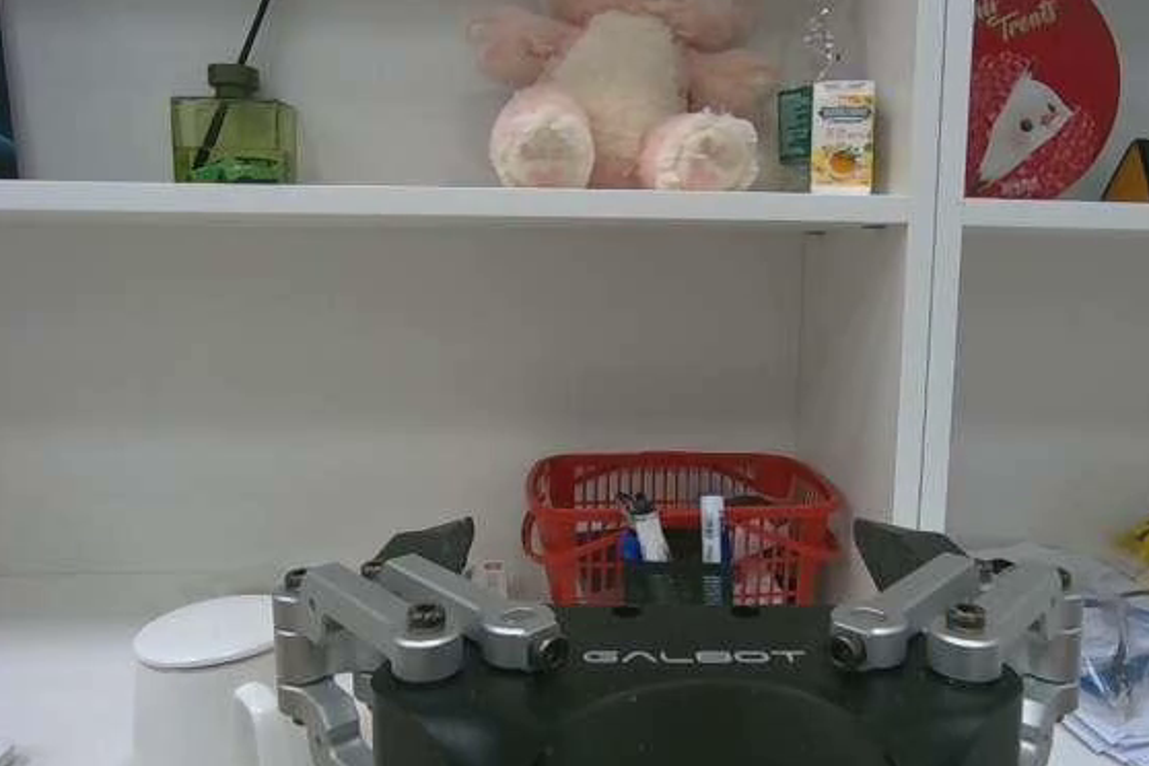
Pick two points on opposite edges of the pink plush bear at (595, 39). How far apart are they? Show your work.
Real size ≈ 22.1 cm
Edges: (472, 37), (737, 42)
Apparent size = √((737 − 472)² + (42 − 37)²) = 265 px
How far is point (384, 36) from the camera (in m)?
0.717
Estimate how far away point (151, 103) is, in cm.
70.8
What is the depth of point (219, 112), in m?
0.679
